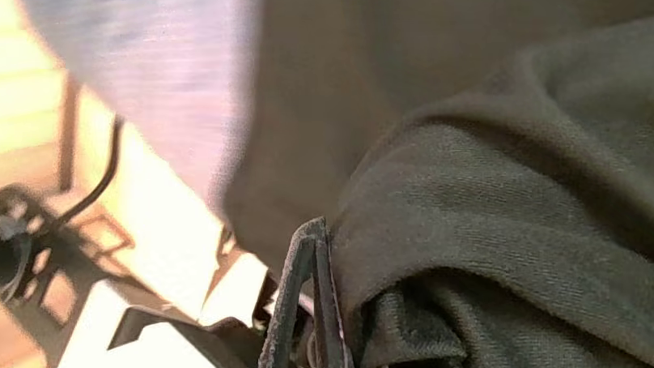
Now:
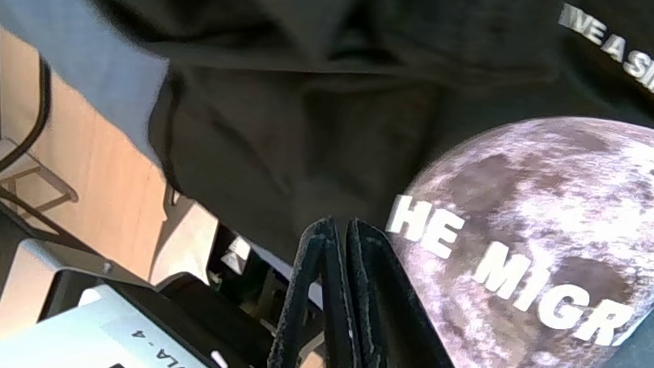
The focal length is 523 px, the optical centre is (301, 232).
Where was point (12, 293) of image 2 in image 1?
[84, 325]
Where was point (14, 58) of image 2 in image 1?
[91, 120]
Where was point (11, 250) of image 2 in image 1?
[87, 288]
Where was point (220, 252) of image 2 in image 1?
[264, 301]
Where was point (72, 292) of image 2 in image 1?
[135, 327]
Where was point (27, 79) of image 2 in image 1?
[98, 138]
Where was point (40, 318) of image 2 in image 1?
[109, 347]
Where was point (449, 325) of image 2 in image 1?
hidden
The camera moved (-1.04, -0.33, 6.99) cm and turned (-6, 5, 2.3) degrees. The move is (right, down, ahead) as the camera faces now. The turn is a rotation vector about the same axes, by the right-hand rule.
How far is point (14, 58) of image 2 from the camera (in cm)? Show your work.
Match in image 1: (91, 120)
Lens distortion: small
Corrected for the turn = (91, 120) rotated by (6, -5, -2.3) degrees = (23, 65)
Parallax in x = 23 - 14 = 9 px, too small to triangulate
Depth ~ 143.2 cm
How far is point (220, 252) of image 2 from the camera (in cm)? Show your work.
Match in image 1: (264, 301)
Lens distortion: small
Corrected for the turn = (264, 301) rotated by (6, -5, -2.3) degrees = (220, 249)
Parallax in y = 249 - 252 = -3 px, too small to triangulate
Depth ~ 89.7 cm
